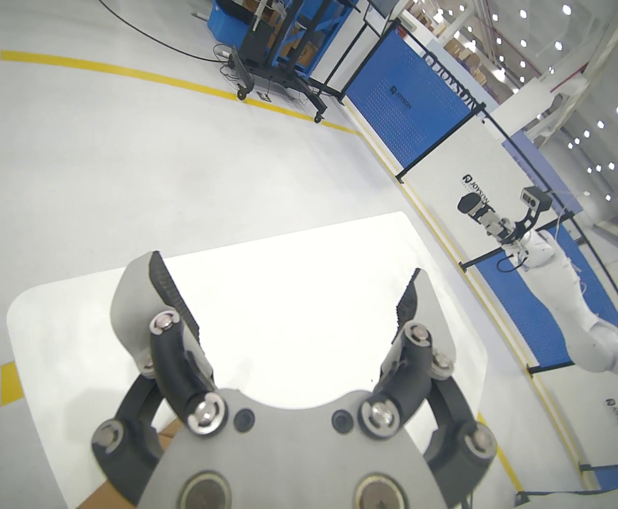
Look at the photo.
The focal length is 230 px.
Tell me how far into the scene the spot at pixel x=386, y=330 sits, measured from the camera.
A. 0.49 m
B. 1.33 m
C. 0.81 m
A
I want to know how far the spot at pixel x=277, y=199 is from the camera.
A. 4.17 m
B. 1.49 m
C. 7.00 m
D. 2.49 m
B
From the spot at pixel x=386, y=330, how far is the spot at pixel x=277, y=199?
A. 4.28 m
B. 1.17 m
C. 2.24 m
B
